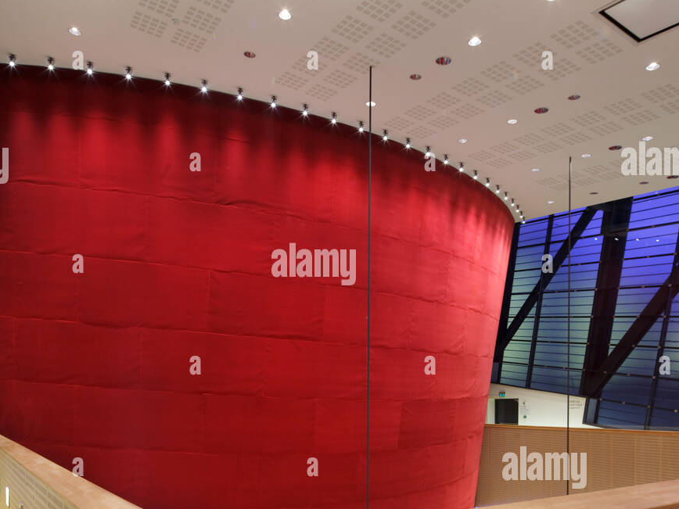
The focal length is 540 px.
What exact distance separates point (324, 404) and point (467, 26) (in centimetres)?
544

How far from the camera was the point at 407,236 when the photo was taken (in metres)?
9.45

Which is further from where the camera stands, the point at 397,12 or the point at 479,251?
the point at 479,251

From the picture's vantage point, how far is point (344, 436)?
8.28 meters

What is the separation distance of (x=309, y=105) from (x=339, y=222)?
1825mm

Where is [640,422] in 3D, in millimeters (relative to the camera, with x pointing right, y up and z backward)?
(7040, -3965, -12636)

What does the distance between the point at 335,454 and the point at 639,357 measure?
8655 millimetres

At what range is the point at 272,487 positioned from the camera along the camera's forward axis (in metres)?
7.64

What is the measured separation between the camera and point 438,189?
10125 millimetres

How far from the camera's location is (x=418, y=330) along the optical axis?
31.2ft

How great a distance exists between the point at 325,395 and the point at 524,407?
373 inches

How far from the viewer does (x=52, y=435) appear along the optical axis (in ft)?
22.2

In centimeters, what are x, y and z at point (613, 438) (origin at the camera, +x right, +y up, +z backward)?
(591, -398, -1157)

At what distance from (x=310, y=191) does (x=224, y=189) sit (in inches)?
53.7

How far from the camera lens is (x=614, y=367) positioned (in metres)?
13.4

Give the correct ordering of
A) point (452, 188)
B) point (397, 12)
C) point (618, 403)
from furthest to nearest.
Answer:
1. point (618, 403)
2. point (452, 188)
3. point (397, 12)

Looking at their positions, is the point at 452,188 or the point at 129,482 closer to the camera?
the point at 129,482

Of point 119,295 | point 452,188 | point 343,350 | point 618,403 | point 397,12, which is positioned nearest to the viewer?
point 397,12

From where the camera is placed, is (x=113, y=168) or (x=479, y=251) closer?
(x=113, y=168)

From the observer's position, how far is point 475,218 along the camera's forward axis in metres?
11.2

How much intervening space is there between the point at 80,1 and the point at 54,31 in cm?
80

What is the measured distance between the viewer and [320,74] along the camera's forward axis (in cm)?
730

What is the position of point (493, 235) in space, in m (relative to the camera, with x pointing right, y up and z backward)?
(3.36, 0.38, -11.98)
